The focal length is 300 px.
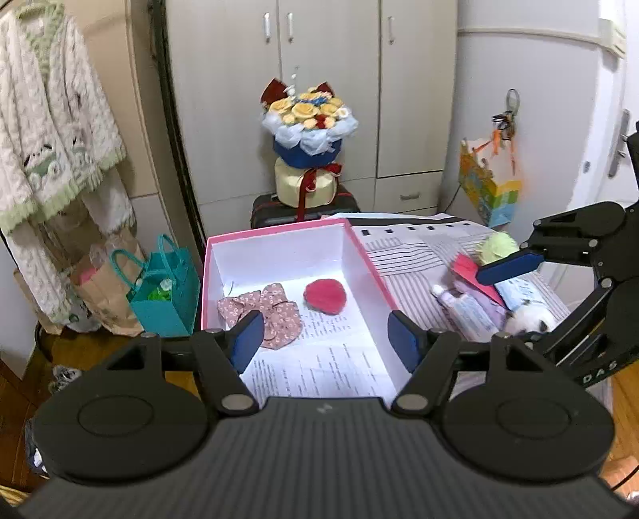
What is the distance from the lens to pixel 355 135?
1.056 m

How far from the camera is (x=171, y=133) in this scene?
1082mm

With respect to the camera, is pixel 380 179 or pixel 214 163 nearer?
pixel 214 163

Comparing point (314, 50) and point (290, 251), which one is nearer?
point (290, 251)

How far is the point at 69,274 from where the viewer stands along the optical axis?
0.855 metres

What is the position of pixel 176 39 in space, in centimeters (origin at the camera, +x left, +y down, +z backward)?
(45.5, -64.5, -68.0)

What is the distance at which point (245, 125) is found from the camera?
3.033ft

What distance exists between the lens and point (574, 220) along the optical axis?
16.4 centimetres

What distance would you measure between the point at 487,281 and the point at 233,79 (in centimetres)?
92.6

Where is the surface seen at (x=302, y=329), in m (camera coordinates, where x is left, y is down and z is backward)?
(0.028, 0.118, -0.412)

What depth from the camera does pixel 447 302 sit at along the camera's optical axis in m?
0.430

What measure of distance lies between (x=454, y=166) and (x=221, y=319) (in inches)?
47.13

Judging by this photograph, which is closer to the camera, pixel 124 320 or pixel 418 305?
pixel 418 305

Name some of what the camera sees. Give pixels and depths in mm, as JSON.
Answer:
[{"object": "pink box", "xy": [280, 256], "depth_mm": 451}]

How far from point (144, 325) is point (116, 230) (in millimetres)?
401

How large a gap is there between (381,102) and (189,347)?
1103 mm

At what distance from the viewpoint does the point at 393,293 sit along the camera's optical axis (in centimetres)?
47.4

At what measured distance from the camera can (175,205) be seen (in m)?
1.208
